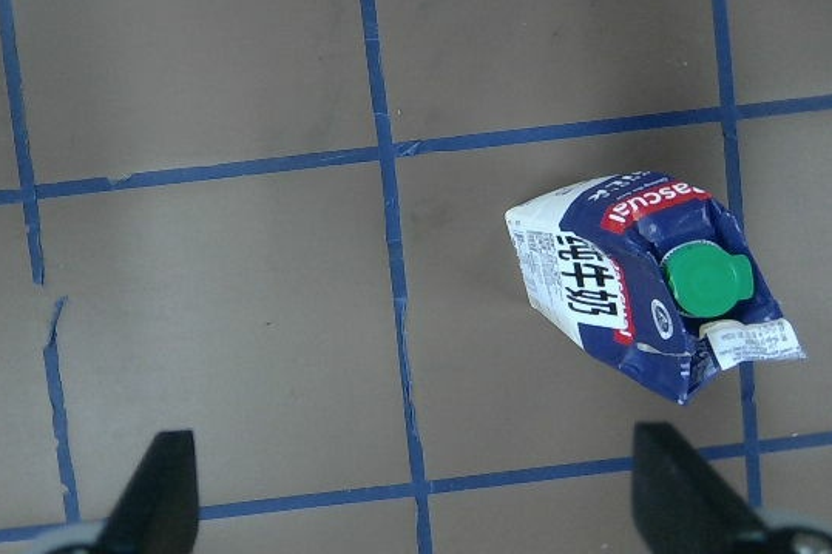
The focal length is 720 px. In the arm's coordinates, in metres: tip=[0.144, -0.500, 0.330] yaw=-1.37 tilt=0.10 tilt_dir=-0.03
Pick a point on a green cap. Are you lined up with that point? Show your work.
Green cap: at (712, 280)
Where the gripper would land: (368, 268)
Error right in the picture ~ 0.141 m
Error up in the picture ~ 0.014 m
Picture right, in the arm's axes = (cos(yaw), sin(yaw)) = (cos(-1.37), sin(-1.37)) = (0.199, -0.980)
Picture up, in the arm's axes = (-sin(yaw), cos(yaw)) = (0.980, 0.199)
Move = error right * picture right + error up * picture up = 0.141 * (0.199, -0.980) + 0.014 * (0.980, 0.199) = (0.042, -0.135) m
Target = tip + move = (0.144, -0.500) + (0.042, -0.135) = (0.186, -0.635) m
Length of the move = sqrt(0.042**2 + (-0.135)**2) = 0.141 m
Lined up (within 0.02 m)? 0.141 >= 0.02, so no
